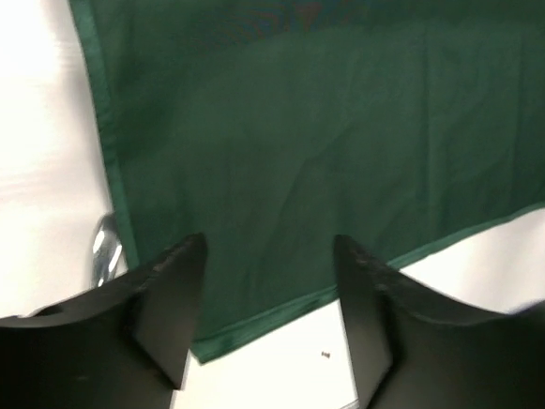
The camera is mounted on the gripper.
Input: Answer this for the image: the spot at pixel (239,345) closer to the camera than the spot at pixel (259,58)? Format: JSON
Output: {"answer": false}
Input: From the camera's point of view, is the spot at pixel (394,66) or the spot at pixel (206,154) farther away? Format: JSON
Output: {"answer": "spot at pixel (394,66)"}
Input: Work out how far the spot at pixel (453,36) is from the camera's viewpoint. Measure in m. Round it. Format: JSON
Output: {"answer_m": 0.28}
Input: Please tell me the depth of the spot at pixel (71,234) as seen from the camera. Measure in m. Round it. Format: JSON
Output: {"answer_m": 0.20}
Input: Determine whether the spot at pixel (93,44) is located at a distance greater than 0.4 m from the camera. Format: JSON
Output: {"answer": false}
Input: Please estimate how far the spot at pixel (259,58) lies from the spot at pixel (453,36). Measure in m. Round it. Format: JSON
Output: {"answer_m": 0.17}
